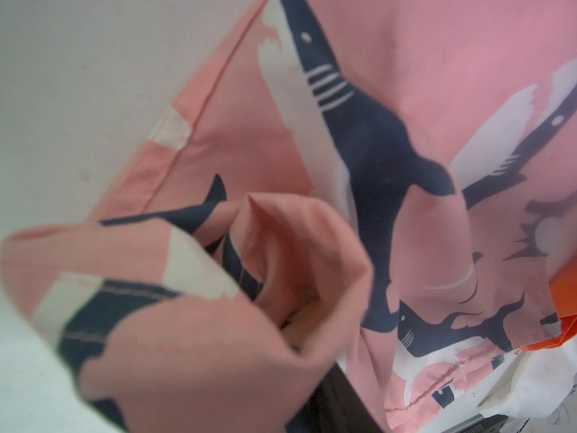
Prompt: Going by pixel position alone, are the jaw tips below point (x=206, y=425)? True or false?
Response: False

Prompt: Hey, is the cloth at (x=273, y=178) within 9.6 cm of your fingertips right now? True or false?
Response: True

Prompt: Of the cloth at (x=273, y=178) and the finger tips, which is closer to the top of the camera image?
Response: The cloth at (x=273, y=178)

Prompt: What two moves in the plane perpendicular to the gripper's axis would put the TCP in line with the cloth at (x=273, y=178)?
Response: Right 0.2 cm; up 5.9 cm

